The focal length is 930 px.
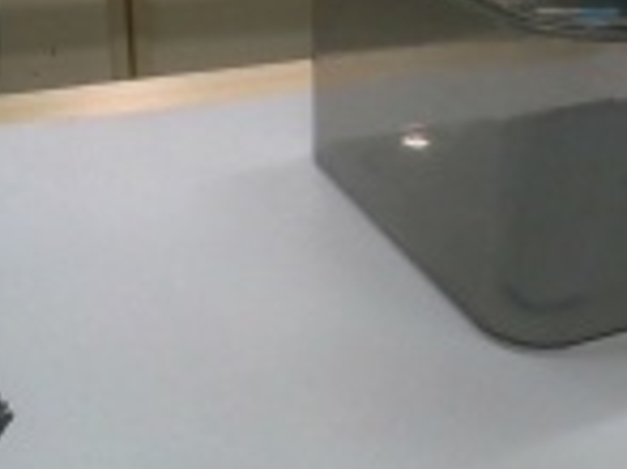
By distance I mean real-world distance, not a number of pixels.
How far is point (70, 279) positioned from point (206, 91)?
0.739 feet

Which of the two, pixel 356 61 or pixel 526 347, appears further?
pixel 356 61

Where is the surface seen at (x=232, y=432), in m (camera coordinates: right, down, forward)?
(-0.021, 0.051, 0.243)

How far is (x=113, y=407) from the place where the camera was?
0.819 feet

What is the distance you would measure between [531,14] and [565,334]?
0.097 metres

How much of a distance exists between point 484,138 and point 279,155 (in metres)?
0.144

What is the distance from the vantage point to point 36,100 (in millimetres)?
501

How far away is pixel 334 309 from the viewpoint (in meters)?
0.292

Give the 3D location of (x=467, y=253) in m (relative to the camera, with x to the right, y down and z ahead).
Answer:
(0.046, 0.006, 0.281)

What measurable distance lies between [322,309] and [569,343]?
2.97 inches

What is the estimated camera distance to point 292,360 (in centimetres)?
26.9

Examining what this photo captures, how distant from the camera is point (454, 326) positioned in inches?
11.25

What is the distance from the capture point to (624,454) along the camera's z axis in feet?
0.781

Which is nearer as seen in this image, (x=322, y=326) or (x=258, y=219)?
(x=322, y=326)

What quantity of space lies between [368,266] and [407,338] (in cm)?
4.1

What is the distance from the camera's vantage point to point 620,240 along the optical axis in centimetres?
26.3

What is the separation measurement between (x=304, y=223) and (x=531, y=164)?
111 mm

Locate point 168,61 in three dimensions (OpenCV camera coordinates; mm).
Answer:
(-254, -303, 1611)

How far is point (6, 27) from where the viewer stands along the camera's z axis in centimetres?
143.6

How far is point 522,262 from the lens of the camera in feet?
0.859
